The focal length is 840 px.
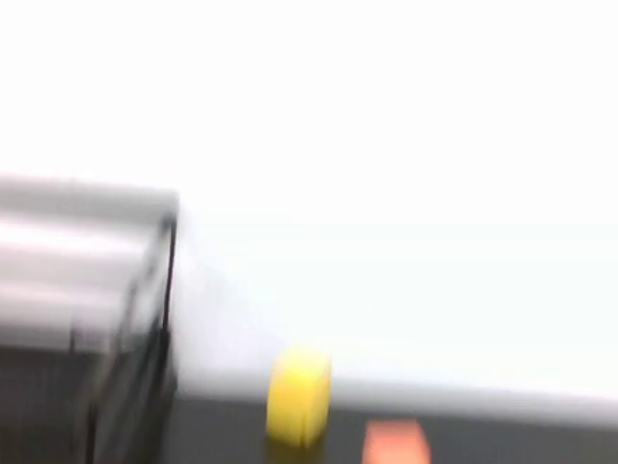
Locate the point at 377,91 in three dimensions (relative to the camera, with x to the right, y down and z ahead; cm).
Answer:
(5.2, -10.7, 64.1)

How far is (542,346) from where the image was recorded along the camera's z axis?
71.3cm

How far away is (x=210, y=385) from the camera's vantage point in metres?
0.658

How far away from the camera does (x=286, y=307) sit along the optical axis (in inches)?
27.99

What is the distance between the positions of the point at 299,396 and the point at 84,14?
319mm

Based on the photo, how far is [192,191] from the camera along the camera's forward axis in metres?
0.677

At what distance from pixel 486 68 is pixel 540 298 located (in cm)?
19.9

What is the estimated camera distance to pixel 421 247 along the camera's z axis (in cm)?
68.5

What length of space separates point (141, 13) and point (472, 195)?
0.286 m

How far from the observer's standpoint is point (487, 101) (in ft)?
2.102

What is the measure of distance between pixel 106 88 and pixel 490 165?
301 millimetres

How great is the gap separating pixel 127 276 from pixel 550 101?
36.8 cm

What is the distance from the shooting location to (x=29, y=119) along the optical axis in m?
0.666

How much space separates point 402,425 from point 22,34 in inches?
15.74

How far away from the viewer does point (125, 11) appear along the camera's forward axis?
2.064ft

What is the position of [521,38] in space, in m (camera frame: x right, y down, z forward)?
(0.157, -0.143, 0.623)

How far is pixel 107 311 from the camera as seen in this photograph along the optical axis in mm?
718

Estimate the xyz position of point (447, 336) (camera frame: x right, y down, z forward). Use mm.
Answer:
(118, 89, 714)
